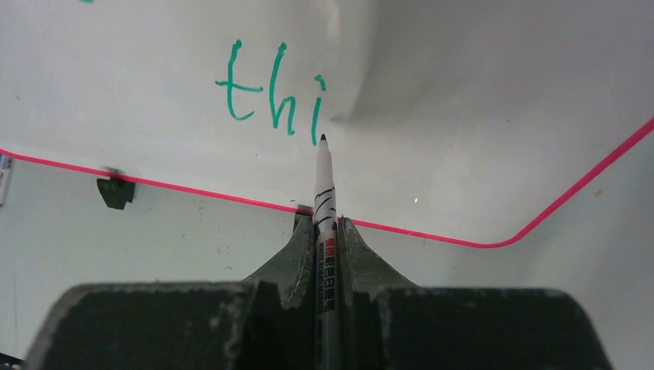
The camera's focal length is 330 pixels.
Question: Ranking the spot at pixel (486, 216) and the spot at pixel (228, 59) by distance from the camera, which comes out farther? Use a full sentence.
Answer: Comparing the spot at pixel (486, 216) with the spot at pixel (228, 59), the object at greater depth is the spot at pixel (486, 216).

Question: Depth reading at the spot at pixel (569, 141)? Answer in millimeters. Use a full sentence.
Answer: From the lens, the spot at pixel (569, 141) is about 178 mm away.

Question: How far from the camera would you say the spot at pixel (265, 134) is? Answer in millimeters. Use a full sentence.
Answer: From the lens, the spot at pixel (265, 134) is about 205 mm away.

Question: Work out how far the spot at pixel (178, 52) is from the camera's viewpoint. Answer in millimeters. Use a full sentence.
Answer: The spot at pixel (178, 52) sits 167 mm from the camera.

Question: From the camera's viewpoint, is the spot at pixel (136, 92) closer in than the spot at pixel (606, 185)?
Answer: yes

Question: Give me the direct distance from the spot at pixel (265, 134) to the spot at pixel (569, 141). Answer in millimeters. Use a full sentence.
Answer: The real-world distance between the spot at pixel (265, 134) and the spot at pixel (569, 141) is approximately 172 mm.

